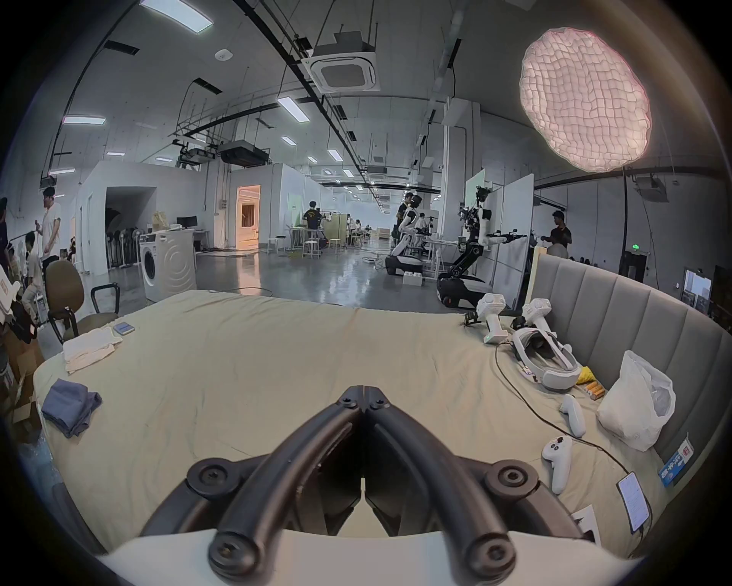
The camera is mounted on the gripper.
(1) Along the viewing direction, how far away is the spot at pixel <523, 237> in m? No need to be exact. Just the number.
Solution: 2.1
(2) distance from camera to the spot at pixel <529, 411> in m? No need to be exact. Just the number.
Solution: 0.4
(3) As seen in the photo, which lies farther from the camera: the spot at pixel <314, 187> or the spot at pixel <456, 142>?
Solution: spot at pixel <314, 187>
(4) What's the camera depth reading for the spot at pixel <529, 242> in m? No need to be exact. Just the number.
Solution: 2.0
